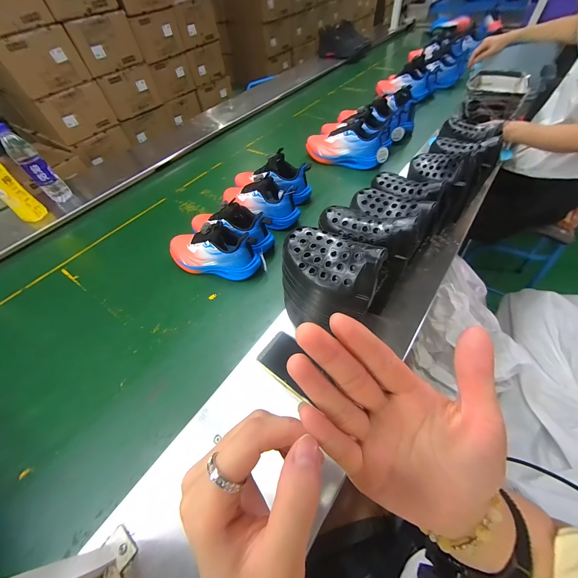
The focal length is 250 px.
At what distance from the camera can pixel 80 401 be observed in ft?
1.501

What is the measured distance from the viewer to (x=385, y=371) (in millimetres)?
134

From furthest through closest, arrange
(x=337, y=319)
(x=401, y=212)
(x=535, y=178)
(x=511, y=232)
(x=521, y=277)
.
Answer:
1. (x=521, y=277)
2. (x=511, y=232)
3. (x=535, y=178)
4. (x=401, y=212)
5. (x=337, y=319)

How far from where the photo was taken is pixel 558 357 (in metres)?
0.777

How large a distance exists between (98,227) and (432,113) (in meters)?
1.504

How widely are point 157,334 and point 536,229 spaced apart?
4.282 feet

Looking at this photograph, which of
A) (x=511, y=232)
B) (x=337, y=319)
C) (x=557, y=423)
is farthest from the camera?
(x=511, y=232)

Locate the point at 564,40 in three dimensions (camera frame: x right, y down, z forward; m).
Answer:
(1.037, -0.937, 0.941)

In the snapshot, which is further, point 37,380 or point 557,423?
point 557,423

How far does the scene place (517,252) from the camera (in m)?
1.020

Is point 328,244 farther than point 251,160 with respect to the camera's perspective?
No

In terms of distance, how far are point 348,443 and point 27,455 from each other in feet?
1.898

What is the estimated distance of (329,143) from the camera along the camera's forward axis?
2.811 ft

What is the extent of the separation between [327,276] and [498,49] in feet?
4.537

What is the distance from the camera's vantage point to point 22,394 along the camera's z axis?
17.67 inches

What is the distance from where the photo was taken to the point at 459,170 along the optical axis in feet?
1.638

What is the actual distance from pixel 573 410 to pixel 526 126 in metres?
0.820

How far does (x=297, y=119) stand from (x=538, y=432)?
58.34 inches

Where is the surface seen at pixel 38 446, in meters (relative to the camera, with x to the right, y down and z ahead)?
(-0.421, 0.264, 0.421)

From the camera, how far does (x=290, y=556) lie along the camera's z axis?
108mm

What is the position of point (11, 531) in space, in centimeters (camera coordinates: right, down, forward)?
(-40.7, 35.5, 36.6)

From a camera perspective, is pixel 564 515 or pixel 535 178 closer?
pixel 564 515

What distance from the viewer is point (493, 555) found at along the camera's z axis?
0.200 m
